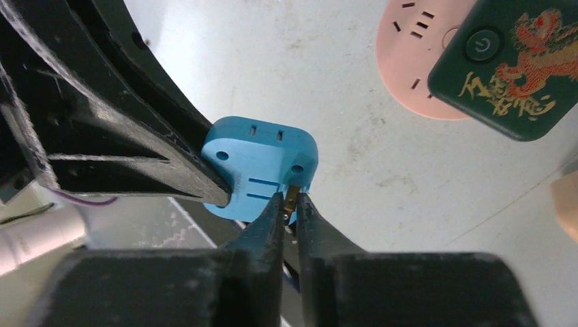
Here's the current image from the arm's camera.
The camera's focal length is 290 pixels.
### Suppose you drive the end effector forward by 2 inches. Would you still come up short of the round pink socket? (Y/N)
Y

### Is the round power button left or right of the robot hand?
right

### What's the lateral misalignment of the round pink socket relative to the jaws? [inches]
right 3.3

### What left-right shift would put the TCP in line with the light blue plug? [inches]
left 0.5

